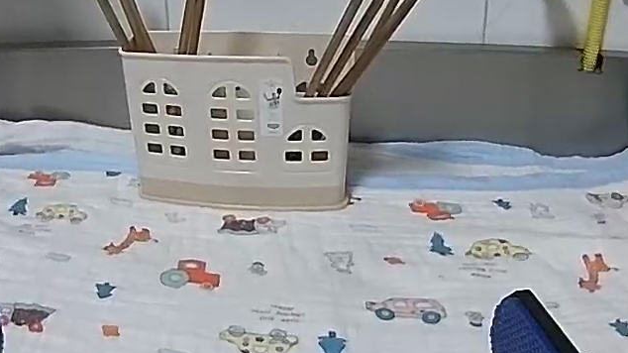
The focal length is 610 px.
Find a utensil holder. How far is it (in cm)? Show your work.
Pixel: (224, 126)
Endpoints: (129, 118), (348, 122)
Size in pixels = √((348 - 129)² + (122 - 118)²) = 219 px
Real size ≈ 19.0 cm
Depth = focal length × real size / size in pixels = 610 × 19.0 / 219 = 52.9 cm
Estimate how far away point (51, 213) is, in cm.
54.1
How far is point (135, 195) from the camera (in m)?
0.570
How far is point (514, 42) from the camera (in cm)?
59.9
